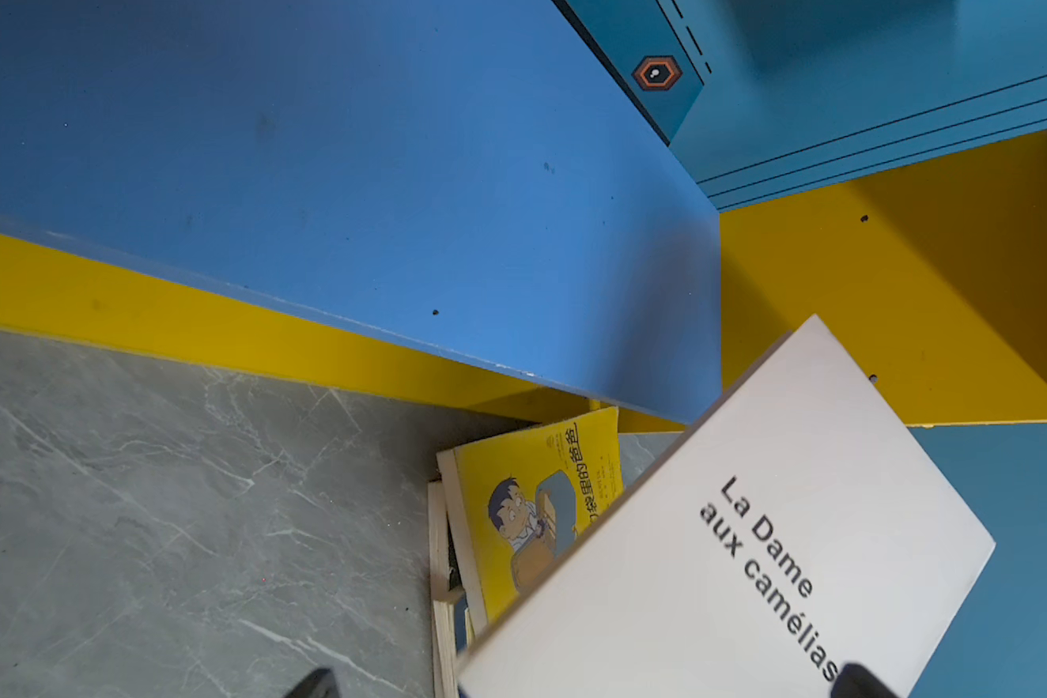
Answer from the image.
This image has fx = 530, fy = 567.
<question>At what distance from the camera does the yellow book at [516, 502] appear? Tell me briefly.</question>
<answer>Roughly 16.1 inches from the viewpoint.</answer>
